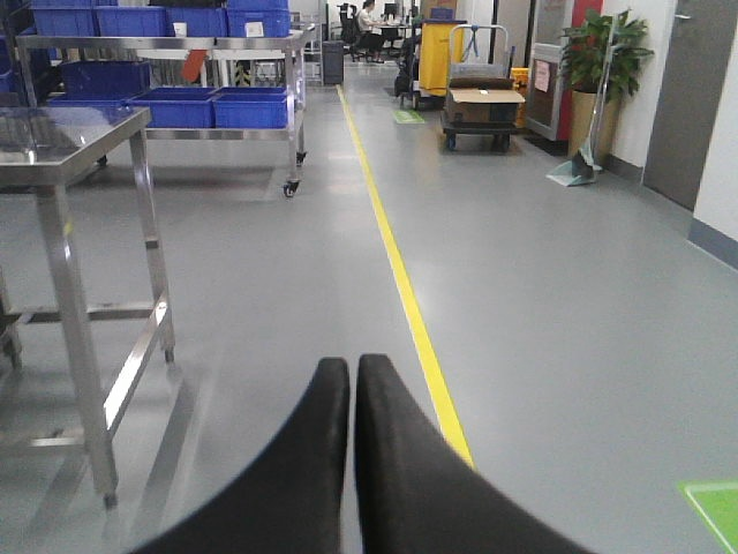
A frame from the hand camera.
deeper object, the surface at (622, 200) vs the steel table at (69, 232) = The surface at (622, 200).
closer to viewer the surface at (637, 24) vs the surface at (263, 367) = The surface at (263, 367).
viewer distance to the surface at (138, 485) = 1.34 meters.
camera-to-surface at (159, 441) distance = 1.48 meters.
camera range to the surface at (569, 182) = 3.67 meters.
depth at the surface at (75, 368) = 1.13 meters.
